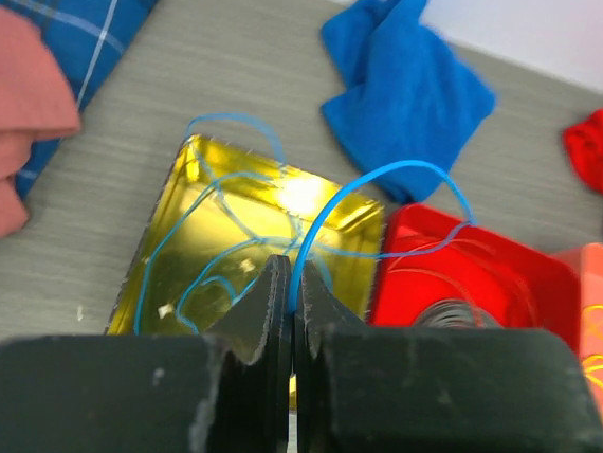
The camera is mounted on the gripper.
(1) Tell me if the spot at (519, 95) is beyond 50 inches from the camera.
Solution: No
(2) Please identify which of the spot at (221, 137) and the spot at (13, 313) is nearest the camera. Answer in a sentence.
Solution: The spot at (13, 313) is in front.
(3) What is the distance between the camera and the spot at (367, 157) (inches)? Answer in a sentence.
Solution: I'd say 15.1 inches.
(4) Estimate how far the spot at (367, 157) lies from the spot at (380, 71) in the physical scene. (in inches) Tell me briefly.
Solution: Somewhere around 3.1 inches.
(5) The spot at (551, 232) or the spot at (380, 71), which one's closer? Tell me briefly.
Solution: The spot at (380, 71), it seems.
